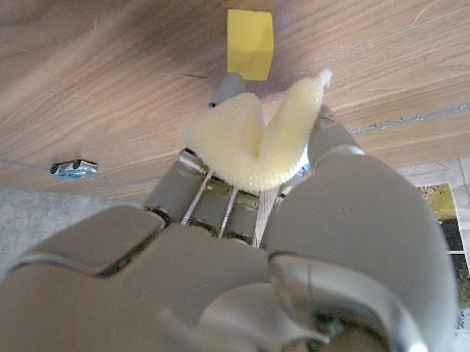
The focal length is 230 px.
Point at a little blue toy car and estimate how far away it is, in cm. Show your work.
Location: (75, 168)
Opposite edges: (51, 173), (97, 165)
Size in pixels = sqrt((97 - 51)^2 + (173 - 165)^2) = 47 px
Actual size: about 7.2 cm
Distance = focal length * actual size / size in pixels = 230 * 7.2 / 47 = 35.2 cm
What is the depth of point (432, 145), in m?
0.377
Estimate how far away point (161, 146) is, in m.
0.324
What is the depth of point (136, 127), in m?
0.264
